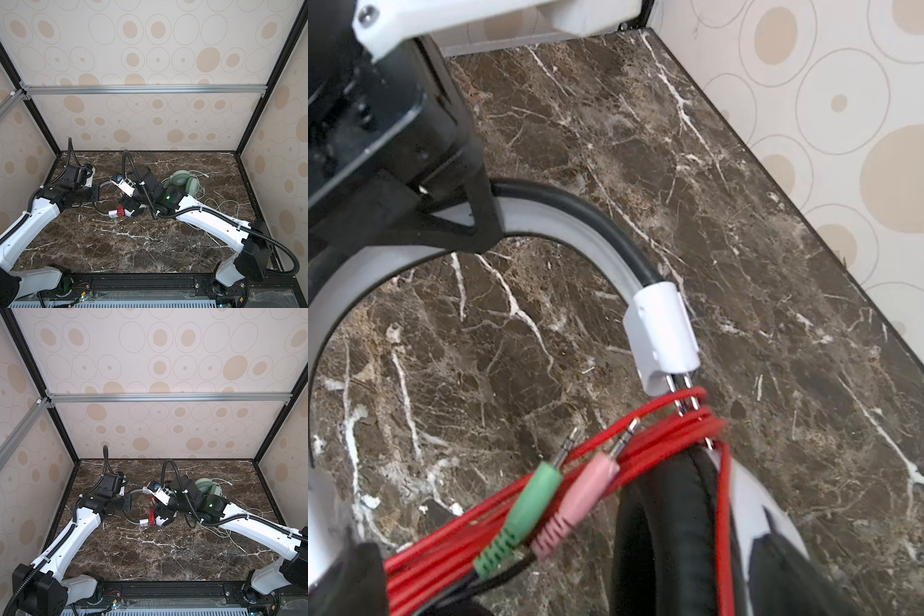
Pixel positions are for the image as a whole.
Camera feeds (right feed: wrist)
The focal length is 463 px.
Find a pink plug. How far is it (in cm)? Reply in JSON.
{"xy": [580, 496], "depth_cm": 14.4}
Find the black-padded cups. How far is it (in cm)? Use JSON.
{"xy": [669, 568], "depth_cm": 13.5}
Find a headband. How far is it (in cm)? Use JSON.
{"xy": [583, 225], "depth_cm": 20.2}
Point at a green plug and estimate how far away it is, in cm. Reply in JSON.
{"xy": [524, 516], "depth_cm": 13.8}
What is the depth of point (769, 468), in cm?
39.6
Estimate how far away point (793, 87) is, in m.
0.553
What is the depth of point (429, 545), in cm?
14.5
